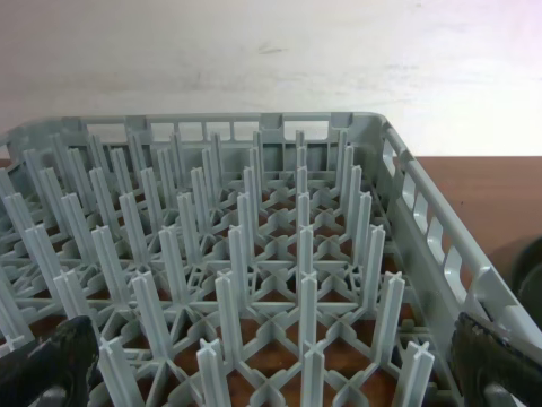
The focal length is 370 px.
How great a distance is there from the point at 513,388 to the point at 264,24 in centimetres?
54.8

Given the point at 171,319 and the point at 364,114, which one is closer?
the point at 171,319

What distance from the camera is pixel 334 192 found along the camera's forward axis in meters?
0.480

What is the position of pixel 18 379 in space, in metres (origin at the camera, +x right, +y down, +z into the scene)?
(-0.047, 0.033, 0.068)

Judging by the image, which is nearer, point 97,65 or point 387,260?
point 387,260

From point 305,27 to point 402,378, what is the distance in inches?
18.49

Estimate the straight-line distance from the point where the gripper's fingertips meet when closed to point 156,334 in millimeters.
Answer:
186

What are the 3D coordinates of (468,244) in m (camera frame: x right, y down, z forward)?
(0.129, 0.027, 0.237)

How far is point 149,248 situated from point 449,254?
282 mm

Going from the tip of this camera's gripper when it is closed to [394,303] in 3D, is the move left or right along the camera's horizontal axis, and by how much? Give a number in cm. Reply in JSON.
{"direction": "right", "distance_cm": 7.7}

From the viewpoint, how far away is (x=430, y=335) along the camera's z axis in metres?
0.276

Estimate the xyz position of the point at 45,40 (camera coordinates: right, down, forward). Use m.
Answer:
(-0.343, -0.249, 0.560)

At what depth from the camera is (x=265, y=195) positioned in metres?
0.485

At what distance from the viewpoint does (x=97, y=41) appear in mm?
556

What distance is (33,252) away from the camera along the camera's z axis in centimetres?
29.5

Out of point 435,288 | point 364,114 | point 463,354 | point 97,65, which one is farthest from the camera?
point 97,65

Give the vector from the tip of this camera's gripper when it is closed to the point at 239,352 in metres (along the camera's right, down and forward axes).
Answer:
(-0.023, 0.073, 0.168)

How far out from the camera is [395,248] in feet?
1.216

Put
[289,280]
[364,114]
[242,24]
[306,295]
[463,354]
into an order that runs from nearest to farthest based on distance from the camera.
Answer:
[463,354] → [306,295] → [289,280] → [364,114] → [242,24]

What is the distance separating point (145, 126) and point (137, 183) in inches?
3.28

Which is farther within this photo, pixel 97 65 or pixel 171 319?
pixel 97 65

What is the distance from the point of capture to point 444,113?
575 mm

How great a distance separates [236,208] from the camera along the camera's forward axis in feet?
1.515

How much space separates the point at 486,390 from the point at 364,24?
537 mm

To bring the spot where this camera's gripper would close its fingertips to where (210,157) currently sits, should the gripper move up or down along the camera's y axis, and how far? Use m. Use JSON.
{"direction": "up", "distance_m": 0.096}

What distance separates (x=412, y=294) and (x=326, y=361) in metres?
0.101

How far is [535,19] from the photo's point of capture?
19.74 inches
